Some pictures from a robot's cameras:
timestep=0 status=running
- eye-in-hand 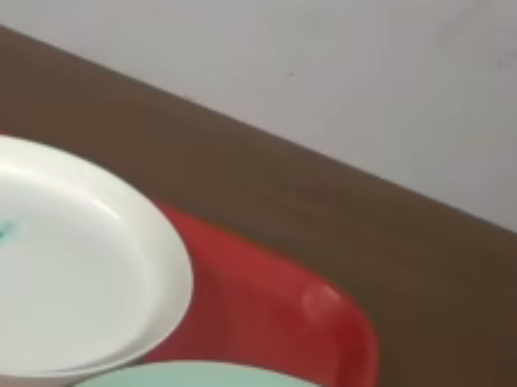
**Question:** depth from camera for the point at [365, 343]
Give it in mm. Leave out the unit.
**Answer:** 413

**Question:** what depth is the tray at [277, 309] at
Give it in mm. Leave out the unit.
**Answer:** 439

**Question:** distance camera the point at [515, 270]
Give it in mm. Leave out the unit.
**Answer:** 590

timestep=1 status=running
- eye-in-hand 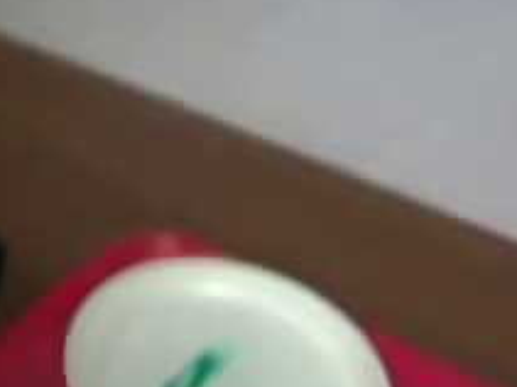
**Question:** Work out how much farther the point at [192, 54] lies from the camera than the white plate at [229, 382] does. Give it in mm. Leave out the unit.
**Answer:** 255

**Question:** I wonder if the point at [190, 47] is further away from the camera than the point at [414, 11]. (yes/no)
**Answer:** yes

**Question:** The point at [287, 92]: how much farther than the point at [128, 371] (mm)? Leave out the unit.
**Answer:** 244

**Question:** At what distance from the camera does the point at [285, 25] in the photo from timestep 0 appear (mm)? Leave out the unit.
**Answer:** 609

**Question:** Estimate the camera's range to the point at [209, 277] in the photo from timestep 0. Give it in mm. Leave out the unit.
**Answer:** 439

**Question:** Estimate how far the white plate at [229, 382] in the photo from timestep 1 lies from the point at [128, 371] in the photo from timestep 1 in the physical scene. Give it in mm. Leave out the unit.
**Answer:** 60

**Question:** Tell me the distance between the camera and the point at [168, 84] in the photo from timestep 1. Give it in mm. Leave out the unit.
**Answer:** 772

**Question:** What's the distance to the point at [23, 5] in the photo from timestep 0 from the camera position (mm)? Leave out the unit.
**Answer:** 641

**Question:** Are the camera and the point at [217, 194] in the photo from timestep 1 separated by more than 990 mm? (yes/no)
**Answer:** no

